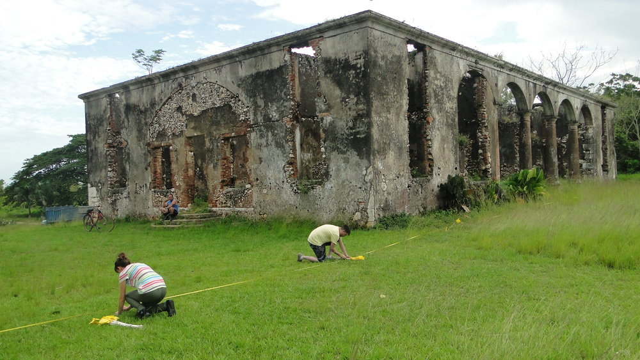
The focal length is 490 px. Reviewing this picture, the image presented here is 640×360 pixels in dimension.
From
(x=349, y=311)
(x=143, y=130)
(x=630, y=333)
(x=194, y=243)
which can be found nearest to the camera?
(x=630, y=333)

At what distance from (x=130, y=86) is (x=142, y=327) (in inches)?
601

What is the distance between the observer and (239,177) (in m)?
16.7

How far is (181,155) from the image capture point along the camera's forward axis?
57.1ft

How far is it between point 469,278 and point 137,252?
26.0 feet

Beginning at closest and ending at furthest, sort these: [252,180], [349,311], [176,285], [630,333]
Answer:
[630,333] < [349,311] < [176,285] < [252,180]

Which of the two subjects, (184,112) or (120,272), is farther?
(184,112)

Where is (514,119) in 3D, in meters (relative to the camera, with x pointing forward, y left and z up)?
(23.03, -9.08, 2.84)

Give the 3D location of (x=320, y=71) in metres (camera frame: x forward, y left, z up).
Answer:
(13.35, -0.03, 2.93)

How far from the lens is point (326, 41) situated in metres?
13.2

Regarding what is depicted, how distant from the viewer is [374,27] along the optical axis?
12.7 meters

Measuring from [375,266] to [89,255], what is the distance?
7.29 meters

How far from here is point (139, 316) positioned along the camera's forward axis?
19.3 ft

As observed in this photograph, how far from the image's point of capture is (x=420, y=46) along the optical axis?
567 inches

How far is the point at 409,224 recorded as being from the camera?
12.6m

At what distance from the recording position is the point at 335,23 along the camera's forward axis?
12.9 m

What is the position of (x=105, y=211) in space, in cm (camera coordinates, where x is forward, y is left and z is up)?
(1998, 871, -130)

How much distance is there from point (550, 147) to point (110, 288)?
19.2 meters

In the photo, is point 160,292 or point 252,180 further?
point 252,180

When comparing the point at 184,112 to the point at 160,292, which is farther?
the point at 184,112

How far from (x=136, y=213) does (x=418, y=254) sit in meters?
13.1

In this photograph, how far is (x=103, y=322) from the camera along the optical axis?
18.6ft

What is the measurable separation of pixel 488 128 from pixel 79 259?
12782 millimetres
